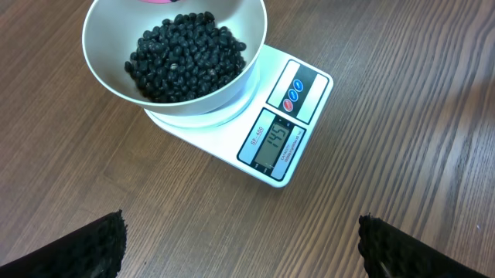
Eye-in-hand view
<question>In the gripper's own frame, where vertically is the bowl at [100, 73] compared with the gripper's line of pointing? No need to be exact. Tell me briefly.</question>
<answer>The bowl at [100, 73] is 3 cm up.</answer>
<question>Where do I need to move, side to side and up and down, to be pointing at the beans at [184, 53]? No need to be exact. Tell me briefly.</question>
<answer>Jog 7 cm left and 4 cm up.</answer>
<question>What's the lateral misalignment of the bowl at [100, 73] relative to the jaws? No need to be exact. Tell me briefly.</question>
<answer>Close to 13 cm left.</answer>
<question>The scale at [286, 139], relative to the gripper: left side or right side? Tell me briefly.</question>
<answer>Going by the photo, right.</answer>
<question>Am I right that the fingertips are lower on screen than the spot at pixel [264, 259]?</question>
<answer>No.</answer>
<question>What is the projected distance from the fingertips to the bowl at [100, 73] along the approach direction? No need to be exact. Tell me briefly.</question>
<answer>That'd be 15 cm.</answer>
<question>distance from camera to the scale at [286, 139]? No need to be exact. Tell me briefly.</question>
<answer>It's roughly 28 cm from the lens.</answer>
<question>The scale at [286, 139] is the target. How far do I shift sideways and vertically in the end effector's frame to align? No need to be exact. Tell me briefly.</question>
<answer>Go 4 cm right and 5 cm down.</answer>
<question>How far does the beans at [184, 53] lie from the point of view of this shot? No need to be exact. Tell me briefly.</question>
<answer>Its depth is about 27 cm.</answer>
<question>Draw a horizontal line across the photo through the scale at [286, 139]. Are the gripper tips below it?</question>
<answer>Yes.</answer>
